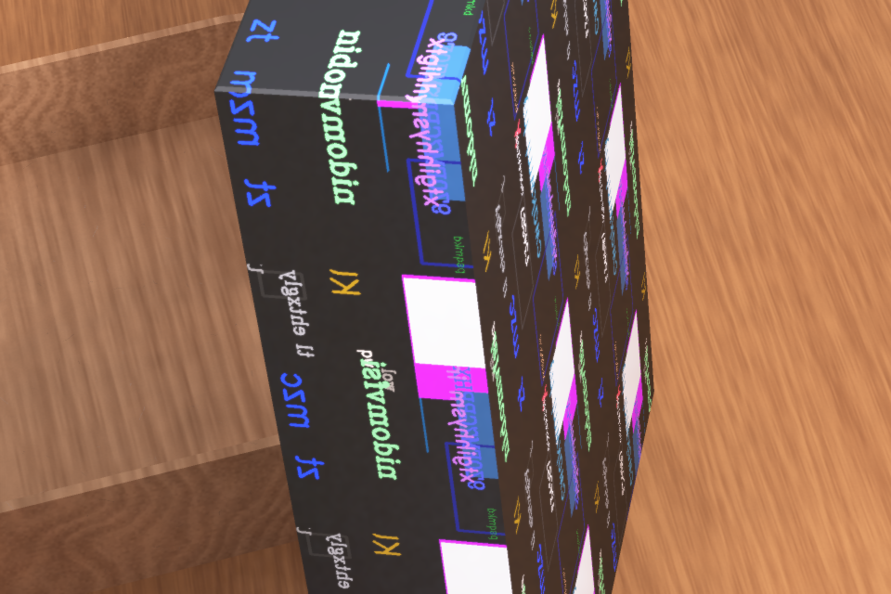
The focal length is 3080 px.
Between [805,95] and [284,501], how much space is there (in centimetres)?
26.3

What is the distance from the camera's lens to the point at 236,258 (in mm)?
1041

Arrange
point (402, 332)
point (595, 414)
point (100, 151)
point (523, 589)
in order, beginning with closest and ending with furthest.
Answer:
1. point (402, 332)
2. point (523, 589)
3. point (595, 414)
4. point (100, 151)

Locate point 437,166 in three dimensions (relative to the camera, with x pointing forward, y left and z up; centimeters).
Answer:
(66.4, 0.2, 2.8)

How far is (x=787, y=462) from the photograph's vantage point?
953 mm

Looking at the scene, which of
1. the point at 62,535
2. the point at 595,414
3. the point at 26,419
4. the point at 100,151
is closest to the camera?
the point at 595,414

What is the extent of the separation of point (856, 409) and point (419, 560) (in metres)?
0.25

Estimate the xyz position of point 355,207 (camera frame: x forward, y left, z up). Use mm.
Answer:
(677, 20, 20)

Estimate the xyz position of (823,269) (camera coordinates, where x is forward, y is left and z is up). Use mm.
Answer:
(1015, -125, 9)

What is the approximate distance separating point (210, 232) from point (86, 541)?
0.527 ft

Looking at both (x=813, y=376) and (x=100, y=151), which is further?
(x=100, y=151)

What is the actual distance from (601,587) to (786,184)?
20.4 centimetres

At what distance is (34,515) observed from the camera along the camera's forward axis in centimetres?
91.4

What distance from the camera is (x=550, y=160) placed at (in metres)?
0.77

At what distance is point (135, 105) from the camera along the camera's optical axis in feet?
3.56

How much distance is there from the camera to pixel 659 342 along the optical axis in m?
1.00

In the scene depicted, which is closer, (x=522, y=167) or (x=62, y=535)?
(x=522, y=167)

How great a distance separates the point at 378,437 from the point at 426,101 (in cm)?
10.7

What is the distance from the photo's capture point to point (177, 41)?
107.2cm

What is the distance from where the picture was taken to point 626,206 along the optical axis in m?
0.90

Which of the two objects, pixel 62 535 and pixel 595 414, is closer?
pixel 595 414

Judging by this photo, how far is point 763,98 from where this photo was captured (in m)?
1.08

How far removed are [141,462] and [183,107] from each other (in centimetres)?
16.7
